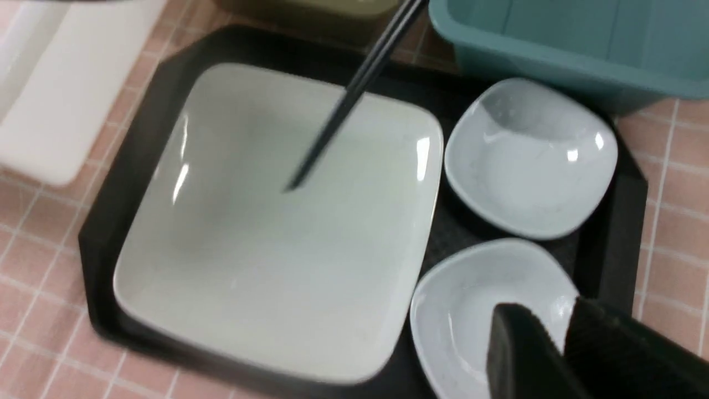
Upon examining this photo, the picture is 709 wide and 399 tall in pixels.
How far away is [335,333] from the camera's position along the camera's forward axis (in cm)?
40.1

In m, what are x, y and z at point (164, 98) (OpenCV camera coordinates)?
(-0.184, -0.101, 0.462)

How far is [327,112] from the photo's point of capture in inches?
18.03

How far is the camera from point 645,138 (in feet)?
1.499

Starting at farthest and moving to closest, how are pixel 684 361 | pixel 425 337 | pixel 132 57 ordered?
1. pixel 132 57
2. pixel 425 337
3. pixel 684 361

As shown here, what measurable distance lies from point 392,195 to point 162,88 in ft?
0.769

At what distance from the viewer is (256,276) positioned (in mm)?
421

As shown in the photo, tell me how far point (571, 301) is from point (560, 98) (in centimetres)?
17.4

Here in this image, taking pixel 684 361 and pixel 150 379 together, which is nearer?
pixel 684 361

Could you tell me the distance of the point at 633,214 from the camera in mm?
402

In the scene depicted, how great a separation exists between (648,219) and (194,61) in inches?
17.06

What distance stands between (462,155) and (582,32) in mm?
184

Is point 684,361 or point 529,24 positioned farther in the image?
point 529,24

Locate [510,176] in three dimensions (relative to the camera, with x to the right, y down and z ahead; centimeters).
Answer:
(12.8, -2.8, 44.0)

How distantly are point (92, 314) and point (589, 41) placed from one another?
19.95 inches

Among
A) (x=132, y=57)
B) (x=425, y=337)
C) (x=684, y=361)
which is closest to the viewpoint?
(x=684, y=361)

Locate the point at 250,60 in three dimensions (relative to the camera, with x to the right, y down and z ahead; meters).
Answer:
(-0.111, -0.143, 0.486)

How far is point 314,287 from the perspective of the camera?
0.415m

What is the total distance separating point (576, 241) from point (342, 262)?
196mm

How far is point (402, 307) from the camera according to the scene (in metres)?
0.397

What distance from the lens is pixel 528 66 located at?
1.332ft

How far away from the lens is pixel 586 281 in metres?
0.401

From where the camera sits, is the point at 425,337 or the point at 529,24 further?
the point at 529,24
